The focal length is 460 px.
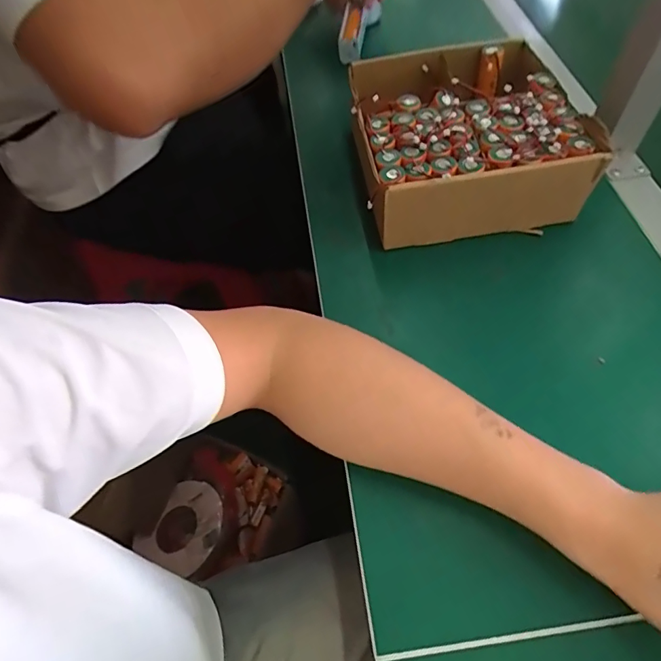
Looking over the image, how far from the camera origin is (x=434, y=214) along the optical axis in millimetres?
387

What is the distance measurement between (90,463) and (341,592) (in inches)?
10.21

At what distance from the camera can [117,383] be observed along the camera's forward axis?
9.36 inches

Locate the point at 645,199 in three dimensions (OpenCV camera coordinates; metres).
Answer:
(0.301, -0.126, 0.440)

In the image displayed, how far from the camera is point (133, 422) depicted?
24.4cm

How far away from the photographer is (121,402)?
0.24m

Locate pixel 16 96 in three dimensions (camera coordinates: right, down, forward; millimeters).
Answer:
(-336, -251, 493)

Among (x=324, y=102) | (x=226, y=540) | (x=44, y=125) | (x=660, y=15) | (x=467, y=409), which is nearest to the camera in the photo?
(x=467, y=409)

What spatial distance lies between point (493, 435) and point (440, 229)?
197 mm

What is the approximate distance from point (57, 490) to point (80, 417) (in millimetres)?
46

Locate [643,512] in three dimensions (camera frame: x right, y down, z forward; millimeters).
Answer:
(170, 99, 251)

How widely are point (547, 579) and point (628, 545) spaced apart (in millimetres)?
52

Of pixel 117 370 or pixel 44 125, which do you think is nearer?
pixel 117 370

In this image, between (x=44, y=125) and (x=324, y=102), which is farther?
(x=324, y=102)

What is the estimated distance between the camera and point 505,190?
1.227 ft

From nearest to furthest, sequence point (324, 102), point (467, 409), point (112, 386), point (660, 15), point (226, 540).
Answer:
point (112, 386), point (467, 409), point (660, 15), point (324, 102), point (226, 540)

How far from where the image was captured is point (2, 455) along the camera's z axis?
20.5 cm

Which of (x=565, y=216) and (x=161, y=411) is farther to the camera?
(x=565, y=216)

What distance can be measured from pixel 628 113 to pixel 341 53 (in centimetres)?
32.4

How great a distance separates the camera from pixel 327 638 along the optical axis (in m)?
0.39

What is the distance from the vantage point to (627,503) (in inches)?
10.06

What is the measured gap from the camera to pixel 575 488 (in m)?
0.26

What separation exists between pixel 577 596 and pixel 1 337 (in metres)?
0.33
